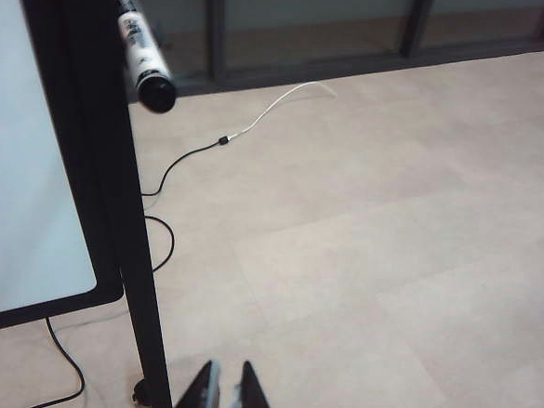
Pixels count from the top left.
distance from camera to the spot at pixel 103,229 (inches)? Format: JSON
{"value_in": 10.3}
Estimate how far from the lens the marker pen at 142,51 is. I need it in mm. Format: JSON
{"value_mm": 184}
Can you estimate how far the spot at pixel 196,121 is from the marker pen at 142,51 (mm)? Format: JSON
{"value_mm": 1680}
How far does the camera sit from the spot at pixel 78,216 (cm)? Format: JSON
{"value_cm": 25.1}
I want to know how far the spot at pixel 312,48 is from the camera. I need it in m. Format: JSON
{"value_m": 2.106}
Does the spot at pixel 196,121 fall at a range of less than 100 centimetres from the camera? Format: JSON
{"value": false}
